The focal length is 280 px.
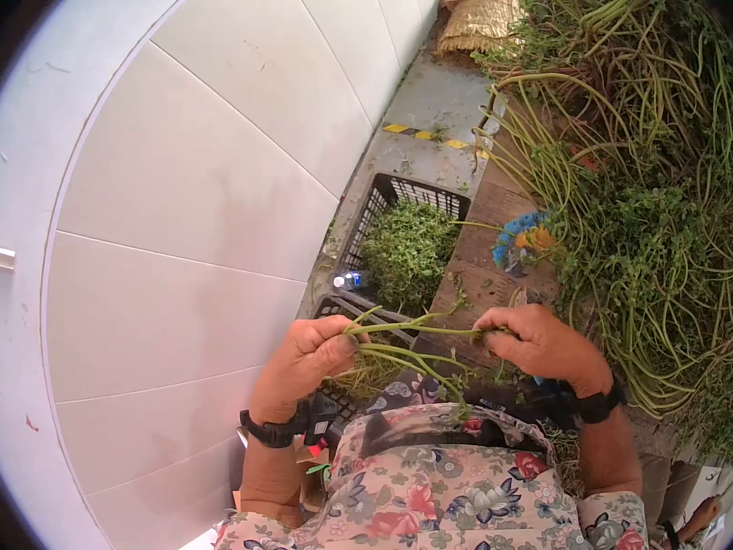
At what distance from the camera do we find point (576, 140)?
0.331m

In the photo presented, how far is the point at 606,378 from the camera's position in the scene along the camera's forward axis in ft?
0.575

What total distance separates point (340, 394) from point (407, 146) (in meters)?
1.140

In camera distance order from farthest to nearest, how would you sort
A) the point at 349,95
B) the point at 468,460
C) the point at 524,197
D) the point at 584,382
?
the point at 349,95, the point at 524,197, the point at 468,460, the point at 584,382

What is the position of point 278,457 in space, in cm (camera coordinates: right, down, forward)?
(-10.1, 19.8, 25.1)

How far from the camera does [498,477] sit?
7.58 inches

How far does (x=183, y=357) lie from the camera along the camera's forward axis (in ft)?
2.369

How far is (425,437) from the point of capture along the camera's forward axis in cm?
28.9

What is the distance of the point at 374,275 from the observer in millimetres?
1006

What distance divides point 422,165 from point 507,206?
892mm

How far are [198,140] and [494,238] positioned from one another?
64.5 cm

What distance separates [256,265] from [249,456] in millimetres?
703

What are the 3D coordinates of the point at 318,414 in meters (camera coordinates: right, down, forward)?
(-0.053, 0.149, 0.273)

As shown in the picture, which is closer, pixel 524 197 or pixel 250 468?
pixel 250 468

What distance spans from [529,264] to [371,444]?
325 mm

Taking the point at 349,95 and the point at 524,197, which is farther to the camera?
the point at 349,95

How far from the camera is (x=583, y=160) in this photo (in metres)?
0.320

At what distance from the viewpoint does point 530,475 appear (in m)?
0.194

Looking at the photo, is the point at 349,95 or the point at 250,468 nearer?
the point at 250,468

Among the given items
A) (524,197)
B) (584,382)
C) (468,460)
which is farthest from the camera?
(524,197)

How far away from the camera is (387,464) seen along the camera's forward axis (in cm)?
23.4

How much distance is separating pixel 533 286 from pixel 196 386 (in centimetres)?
106.1

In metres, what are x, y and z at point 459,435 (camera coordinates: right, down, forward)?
(0.109, 0.194, 0.286)
